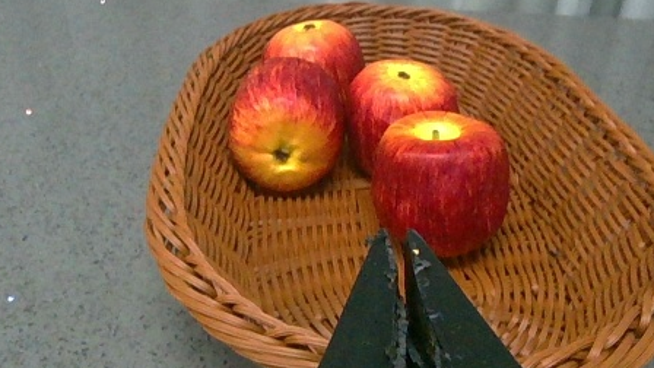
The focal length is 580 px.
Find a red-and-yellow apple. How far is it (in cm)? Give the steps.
Position in the image: (441, 180)
Edge pixels: (374, 171), (508, 195)
Span in the image = √((508 - 374)² + (195 - 171)²) = 136 px
True span ≈ 6.4 cm
Distance from the camera = focal length × true span / span in the image = 580 × 6.4 / 136 = 27.3 cm
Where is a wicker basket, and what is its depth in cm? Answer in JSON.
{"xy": [587, 282], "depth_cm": 26.6}
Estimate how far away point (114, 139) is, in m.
0.399
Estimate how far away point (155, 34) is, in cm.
57.5
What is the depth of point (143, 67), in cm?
50.3
